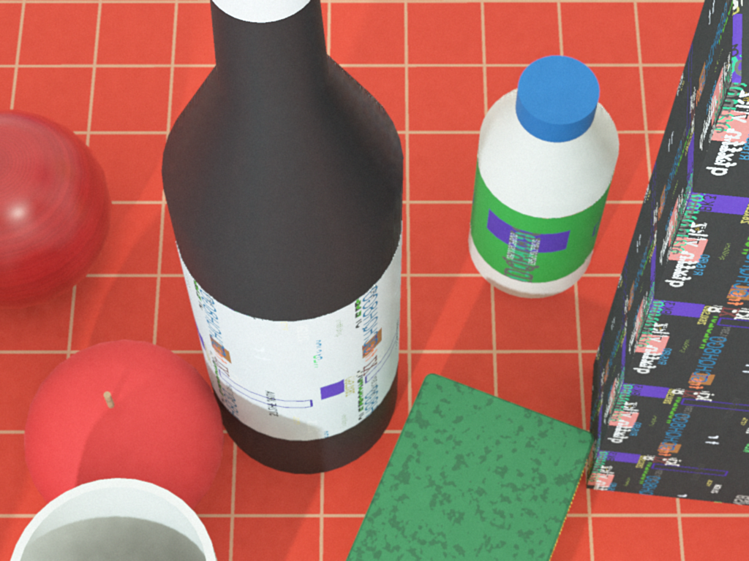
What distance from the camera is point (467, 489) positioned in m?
0.61

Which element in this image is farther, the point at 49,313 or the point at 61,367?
the point at 49,313

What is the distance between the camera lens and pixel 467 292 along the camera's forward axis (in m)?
0.69

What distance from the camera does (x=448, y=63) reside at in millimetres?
744

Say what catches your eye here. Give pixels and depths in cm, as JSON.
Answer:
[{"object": "bottle", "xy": [542, 180], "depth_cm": 61.0}]

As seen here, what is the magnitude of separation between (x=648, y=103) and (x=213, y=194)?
1.028 feet

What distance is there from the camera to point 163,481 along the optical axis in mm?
596

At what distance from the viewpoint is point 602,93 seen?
0.74 meters

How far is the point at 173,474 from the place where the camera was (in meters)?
0.60

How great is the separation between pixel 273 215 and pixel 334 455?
190 mm

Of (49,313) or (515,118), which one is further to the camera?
(49,313)

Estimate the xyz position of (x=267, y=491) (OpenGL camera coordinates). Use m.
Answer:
(-0.043, -0.085, -0.654)

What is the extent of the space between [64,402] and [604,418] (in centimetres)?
20.1

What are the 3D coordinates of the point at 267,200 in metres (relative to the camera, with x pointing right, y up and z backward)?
(-0.031, 0.023, -0.472)

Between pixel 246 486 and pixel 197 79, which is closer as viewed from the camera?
pixel 246 486

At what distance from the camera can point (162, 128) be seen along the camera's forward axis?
0.73 meters

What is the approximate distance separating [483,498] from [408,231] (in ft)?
0.47

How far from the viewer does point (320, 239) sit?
1.590 ft
